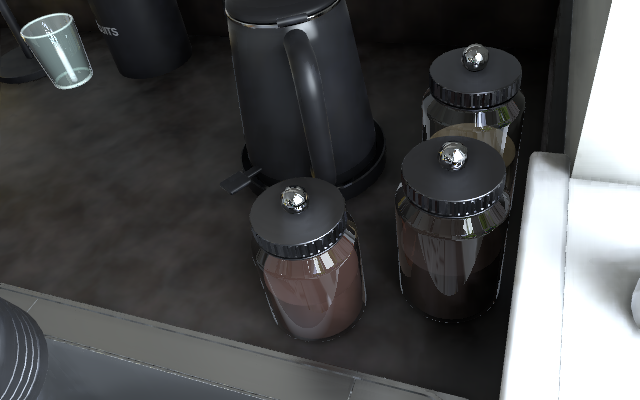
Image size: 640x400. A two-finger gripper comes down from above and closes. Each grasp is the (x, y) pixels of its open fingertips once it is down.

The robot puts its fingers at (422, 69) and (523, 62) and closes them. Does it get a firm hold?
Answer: Yes

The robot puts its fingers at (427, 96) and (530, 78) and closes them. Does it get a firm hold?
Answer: Yes

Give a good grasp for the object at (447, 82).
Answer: [[422, 77], [527, 77]]

